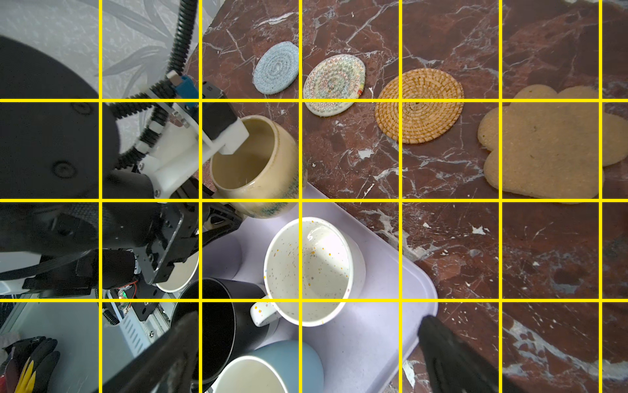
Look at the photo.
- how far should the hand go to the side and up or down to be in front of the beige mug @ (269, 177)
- Lining the jaws up with the beige mug @ (269, 177) requires a translation of 3.3 centimetres to the left and 0.9 centimetres up.
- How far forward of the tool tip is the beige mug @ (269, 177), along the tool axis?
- The fingertips would draw even with the beige mug @ (269, 177) after a forward move of 13.5 centimetres.
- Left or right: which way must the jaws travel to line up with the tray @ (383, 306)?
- To line up with the tray @ (383, 306), the gripper must shift right.
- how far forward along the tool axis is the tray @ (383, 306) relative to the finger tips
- The along-axis distance from the fingertips to the tray @ (383, 306) works out to 11.1 centimetres.
